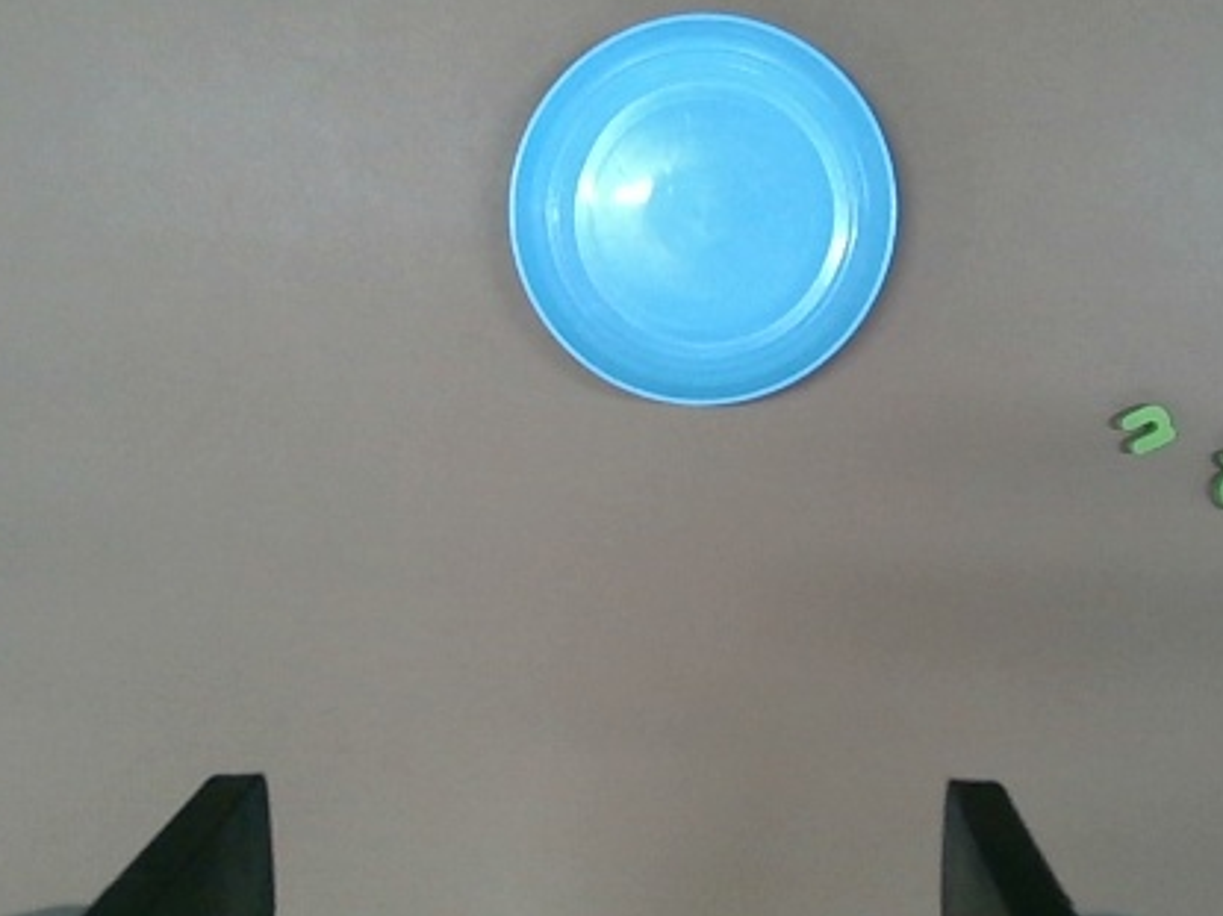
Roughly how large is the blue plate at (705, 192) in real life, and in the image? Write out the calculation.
True size ≈ 20.0 cm
Edge pixels: (702, 16), (702, 404)
Size in pixels = 404 − 16 = 388 px
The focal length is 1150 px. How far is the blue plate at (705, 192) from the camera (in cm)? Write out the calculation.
Distance = focal length × true size / size in pixels = 1150 × 20.0 / 388 = 59.3 cm
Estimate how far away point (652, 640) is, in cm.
64.5
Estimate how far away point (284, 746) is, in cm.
65.9
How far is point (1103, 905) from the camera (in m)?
0.66
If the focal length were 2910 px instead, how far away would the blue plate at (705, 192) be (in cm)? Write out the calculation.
Distance = focal length × true size / size in pixels = 2910 × 20.0 / 388 = 150.0 cm
